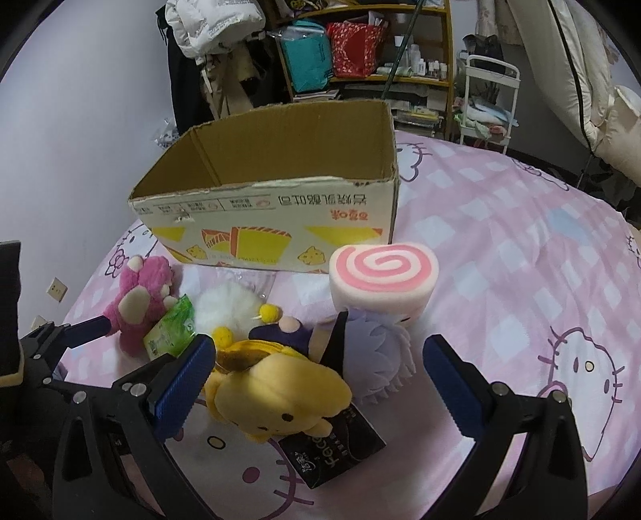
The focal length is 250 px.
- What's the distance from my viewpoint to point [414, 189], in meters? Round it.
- 0.28 m.
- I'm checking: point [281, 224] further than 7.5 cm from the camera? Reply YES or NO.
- YES.
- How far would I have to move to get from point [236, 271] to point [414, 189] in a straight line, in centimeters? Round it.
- 23 cm.
